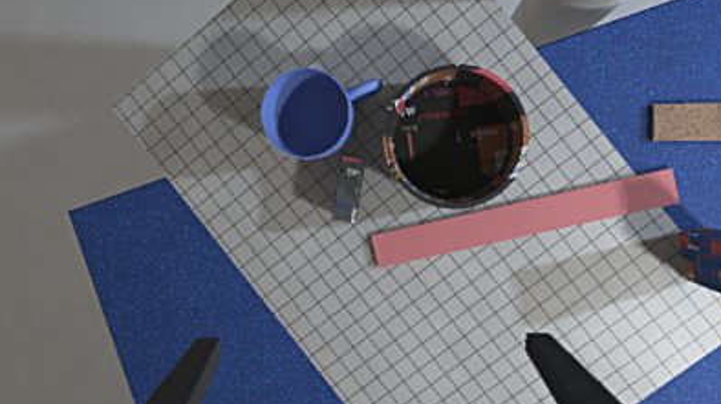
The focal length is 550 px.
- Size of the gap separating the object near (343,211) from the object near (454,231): 21 mm
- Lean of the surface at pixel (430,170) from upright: 90 degrees
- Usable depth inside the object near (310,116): 62 mm
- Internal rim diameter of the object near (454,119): 113 mm
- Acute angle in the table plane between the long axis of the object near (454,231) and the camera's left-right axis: 13 degrees
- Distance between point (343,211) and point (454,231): 111 mm
